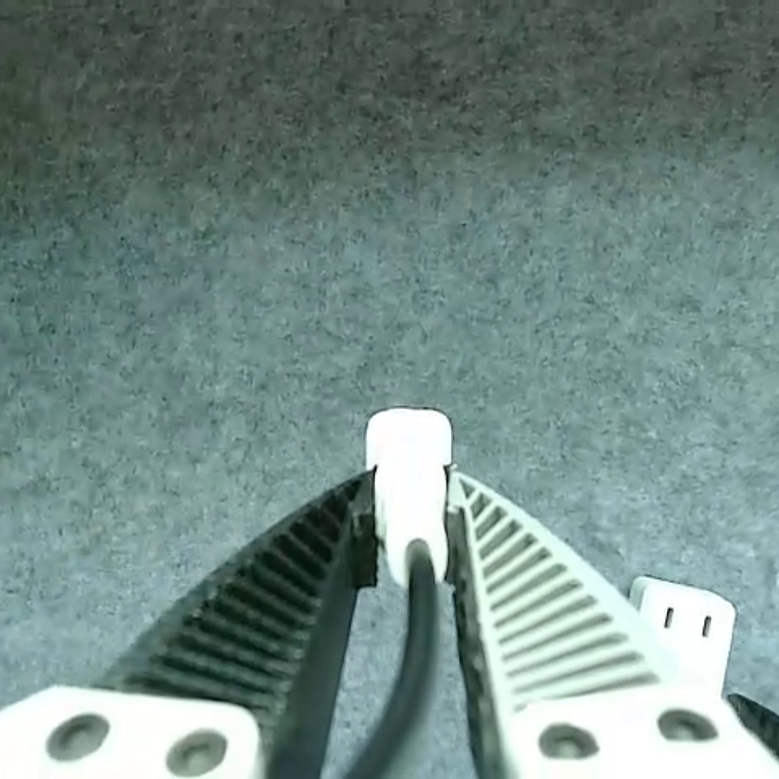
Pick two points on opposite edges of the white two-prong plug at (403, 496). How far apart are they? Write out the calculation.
True size ≈ 1.2 cm
Opposite edges: (375, 496), (445, 496)
Size in pixels = 445 - 375 = 70 px
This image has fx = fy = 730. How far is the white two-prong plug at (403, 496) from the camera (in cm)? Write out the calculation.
Distance = focal length · true size / size in pixels = 730 · 1.2 / 70 = 12.5 cm
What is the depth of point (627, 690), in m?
0.078
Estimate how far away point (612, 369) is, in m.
0.266
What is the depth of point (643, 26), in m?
0.285
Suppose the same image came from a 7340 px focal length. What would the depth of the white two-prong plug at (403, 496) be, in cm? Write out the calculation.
Distance = focal length · true size / size in pixels = 7340 · 1.2 / 70 = 125.8 cm
